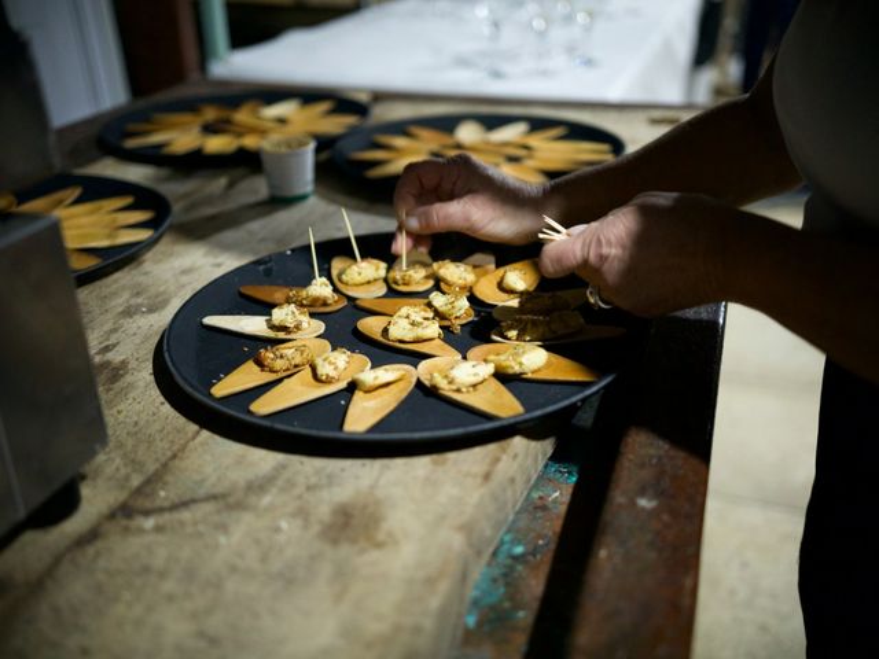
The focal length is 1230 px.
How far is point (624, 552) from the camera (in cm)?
90.4
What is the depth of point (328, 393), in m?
1.001
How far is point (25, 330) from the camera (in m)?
0.874
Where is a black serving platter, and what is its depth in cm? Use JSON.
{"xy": [326, 415], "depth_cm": 98.4}
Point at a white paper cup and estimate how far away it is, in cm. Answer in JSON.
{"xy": [289, 166], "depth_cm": 141.3}
